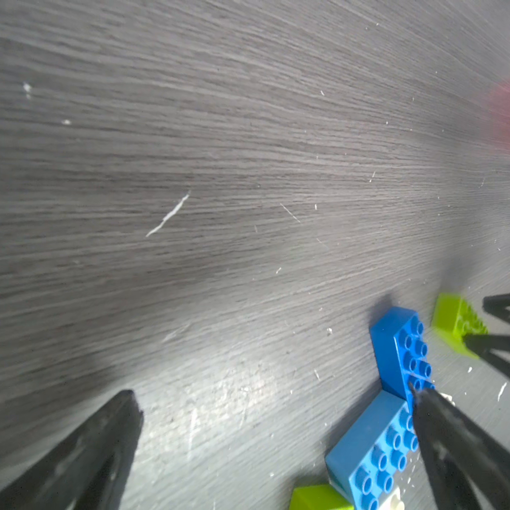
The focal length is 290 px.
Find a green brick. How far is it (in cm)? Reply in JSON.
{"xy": [457, 321], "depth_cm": 23.7}
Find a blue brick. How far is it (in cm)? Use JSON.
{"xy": [366, 457], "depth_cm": 16.2}
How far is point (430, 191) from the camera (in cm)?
23.9
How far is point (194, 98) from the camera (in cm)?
12.0
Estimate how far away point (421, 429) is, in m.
0.091
